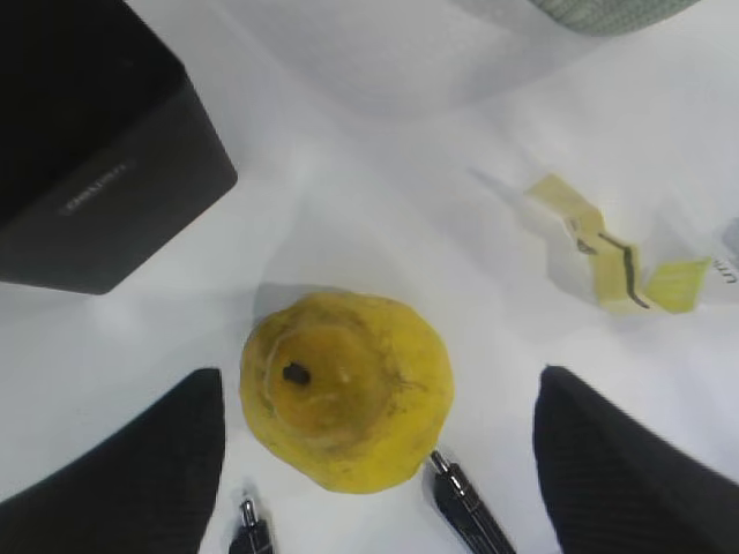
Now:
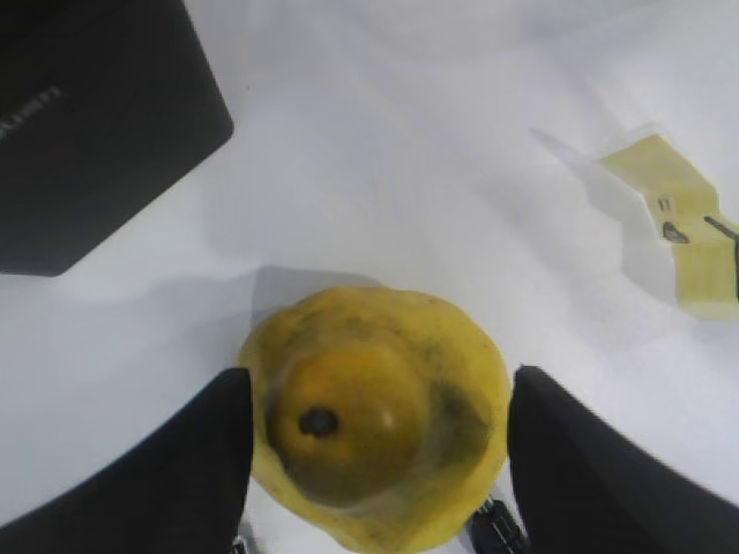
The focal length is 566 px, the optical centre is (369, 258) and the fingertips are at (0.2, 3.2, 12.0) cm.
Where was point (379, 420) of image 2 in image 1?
[339, 377]
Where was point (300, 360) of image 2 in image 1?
[284, 338]
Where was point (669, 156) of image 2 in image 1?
[565, 189]
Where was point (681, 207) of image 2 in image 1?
[584, 226]
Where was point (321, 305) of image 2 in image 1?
[303, 305]
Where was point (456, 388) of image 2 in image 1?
[401, 360]
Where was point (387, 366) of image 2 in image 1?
[346, 341]
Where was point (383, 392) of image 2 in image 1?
[341, 356]
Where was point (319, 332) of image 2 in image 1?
[299, 323]
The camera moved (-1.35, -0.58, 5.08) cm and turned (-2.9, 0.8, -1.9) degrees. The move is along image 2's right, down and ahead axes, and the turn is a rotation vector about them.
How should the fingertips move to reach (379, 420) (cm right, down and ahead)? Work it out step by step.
Same point in image 1: (339, 377)
Lens distortion: small
With the camera's turn undone = (339, 377) rotated by (2.9, -0.8, 1.9) degrees = (328, 346)
Parallax in y = 346 - 420 = -74 px
Pixels from centre = 346 - 258 = 88 px
Depth = (focal length × move down - pixels from centre × move ahead) / parallax = (566 × (-0.58) - 88 × 5.08) / (-74) = (-328.28 - 447.04) / (-74) = -775.32 / (-74) = 10.5 cm
Right of the camera = (x - centre x) × depth / focal length = (379 - 369) × 10.5 / 566 = 0.2 cm
Down from the camera = (y - centre y) × depth / focal length = (420 - 258) × 10.5 / 566 = 3.0 cm
From the fingertips = (right, down, depth) - fingertips = (0.2, 3.0, 10.5) - (0.2, 3.2, 12.0) = (0.0, -0.2, -1.5) cm
Would closing now pinch that exact spot? yes
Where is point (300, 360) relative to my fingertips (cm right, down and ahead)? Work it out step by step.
Same point in image 1: (284, 338)
Lens distortion: small
With the camera's turn undone = (284, 338) rotated by (2.9, -0.8, 1.9) degrees = (274, 306)
Parallax in y = 306 - 360 = -54 px
Pixels from centre = 306 - 258 = 48 px
Depth = (focal length × move down - pixels from centre × move ahead) / parallax = (566 × (-0.58) - 48 × 5.08) / (-54) = (-328.28 - 243.84) / (-54) = -572.12 / (-54) = 10.6 cm
Right of the camera = (x - centre x) × depth / focal length = (300 - 369) × 10.6 / 566 = -1.3 cm
Down from the camera = (y - centre y) × depth / focal length = (360 - 258) × 10.6 / 566 = 1.9 cm
From the fingertips = (right, down, depth) - fingertips = (-1.3, 1.9, 10.6) - (0.2, 3.2, 12.0) = (-1.5, -1.3, -1.4) cm
Would closing now pinch that exact spot? maybe
